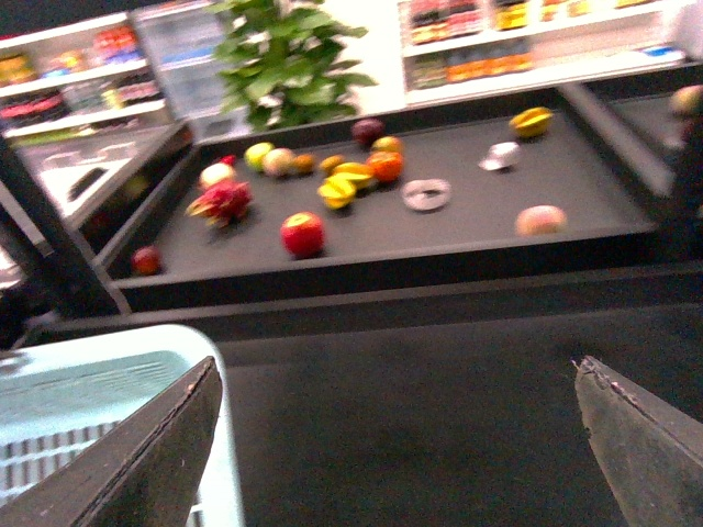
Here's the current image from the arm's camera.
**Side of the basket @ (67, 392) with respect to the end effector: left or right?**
left

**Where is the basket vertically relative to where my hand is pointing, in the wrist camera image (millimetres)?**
180 millimetres down

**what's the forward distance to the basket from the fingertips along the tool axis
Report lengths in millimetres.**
approx. 164 millimetres

